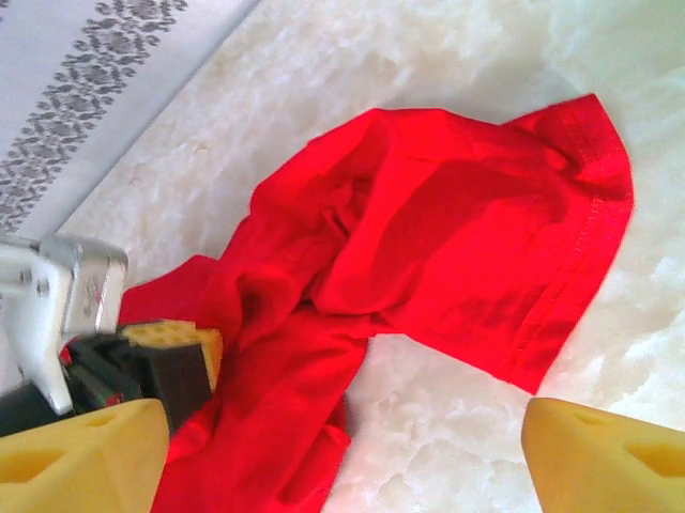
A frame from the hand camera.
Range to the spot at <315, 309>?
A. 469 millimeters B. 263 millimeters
B

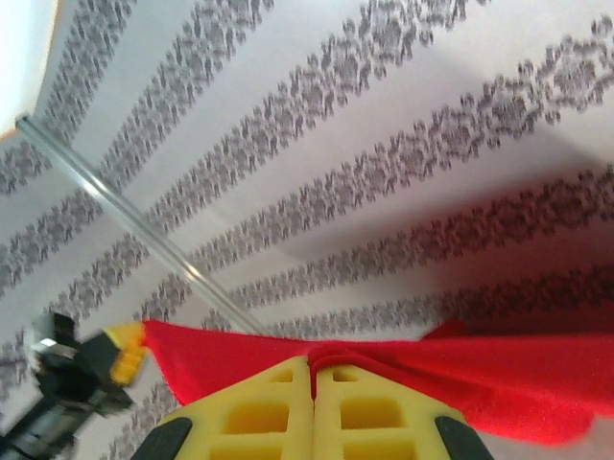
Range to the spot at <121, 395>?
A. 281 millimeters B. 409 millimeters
B

